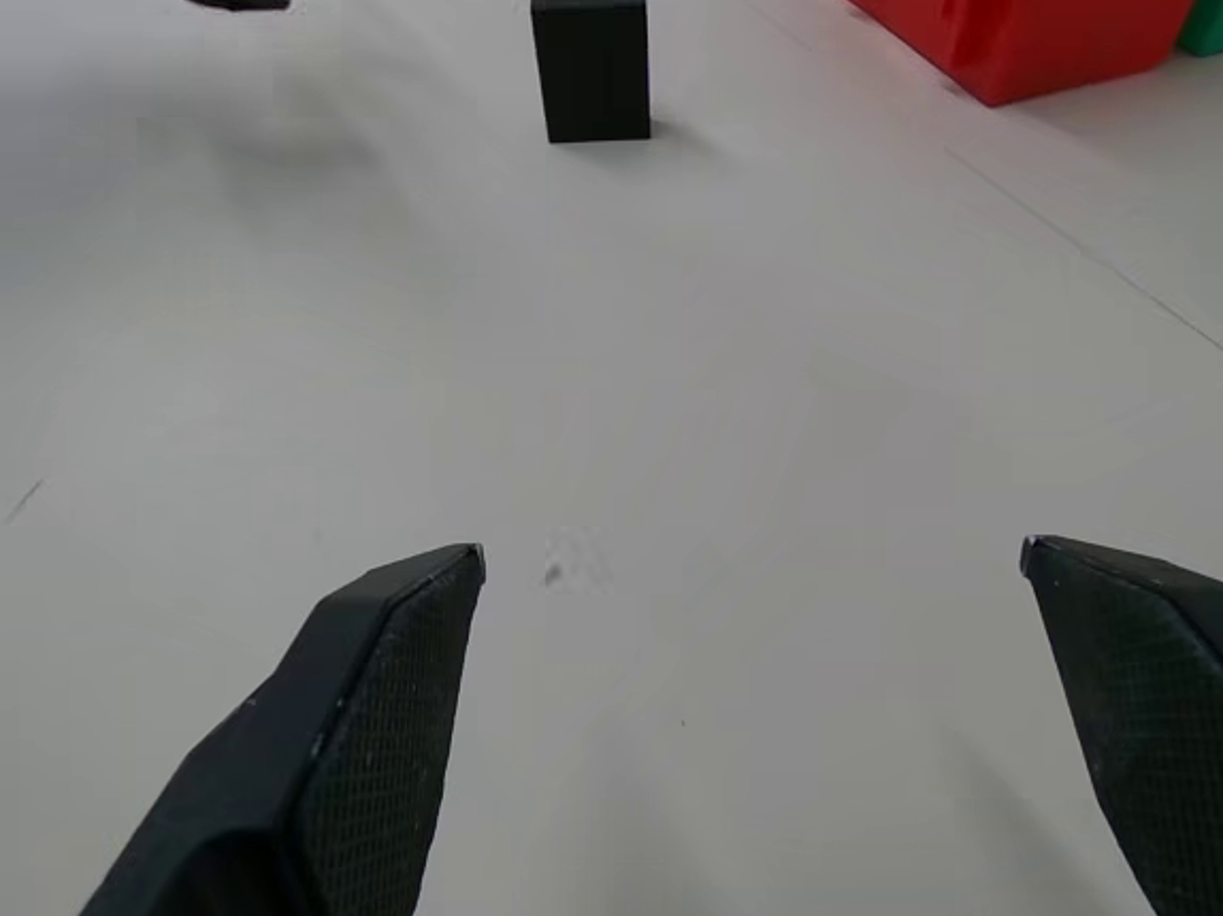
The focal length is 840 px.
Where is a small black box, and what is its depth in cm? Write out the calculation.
Pixel: (589, 24)
Edges: (539, 64), (646, 60)
Apparent size = sqrt((646 - 539)^2 + (64 - 60)^2) = 107 px
Physical size: about 4.1 cm
Depth = focal length * physical size / apparent size = 840 * 4.1 / 107 = 32.2 cm
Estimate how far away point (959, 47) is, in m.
0.365
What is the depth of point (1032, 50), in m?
0.357
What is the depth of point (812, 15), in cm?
42.7
